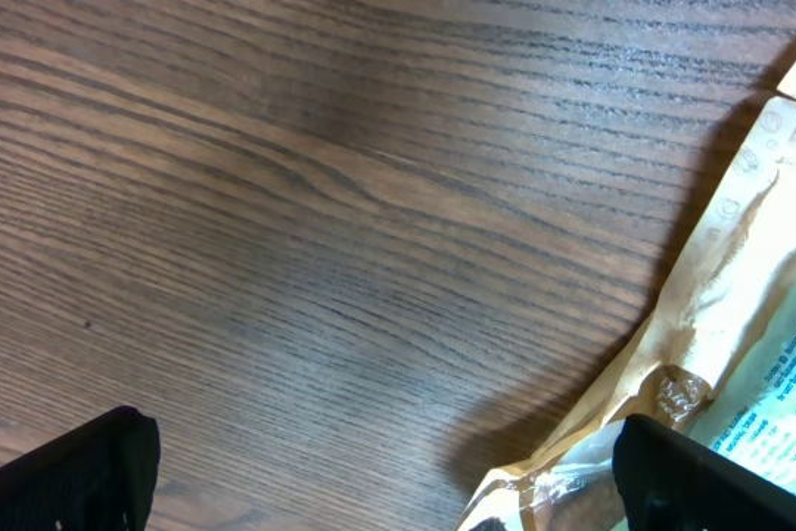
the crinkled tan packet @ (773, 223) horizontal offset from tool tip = Right 115 millimeters.
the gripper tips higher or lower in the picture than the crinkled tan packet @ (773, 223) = Lower.
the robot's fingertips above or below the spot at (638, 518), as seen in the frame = Above.
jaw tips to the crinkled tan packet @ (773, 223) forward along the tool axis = 59 millimeters.
